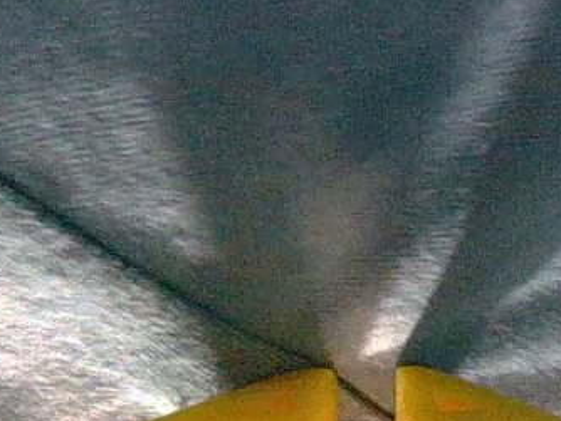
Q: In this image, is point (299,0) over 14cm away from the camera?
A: No.
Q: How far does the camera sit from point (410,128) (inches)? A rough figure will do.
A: 3in.
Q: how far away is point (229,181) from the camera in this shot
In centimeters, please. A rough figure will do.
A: 8cm.
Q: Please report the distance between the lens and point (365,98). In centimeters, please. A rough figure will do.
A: 7cm.
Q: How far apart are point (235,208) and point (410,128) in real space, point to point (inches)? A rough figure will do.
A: 1in.
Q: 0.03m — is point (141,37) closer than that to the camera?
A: No.
